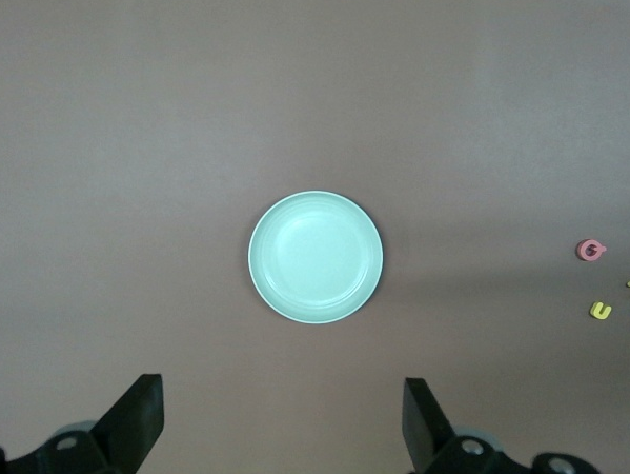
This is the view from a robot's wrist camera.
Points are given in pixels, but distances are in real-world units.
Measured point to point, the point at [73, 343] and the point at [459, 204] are 652 millimeters apart.
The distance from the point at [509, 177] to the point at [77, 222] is 667 millimeters.
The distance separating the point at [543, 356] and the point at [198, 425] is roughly 570 millimeters.
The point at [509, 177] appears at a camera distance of 615 millimeters.
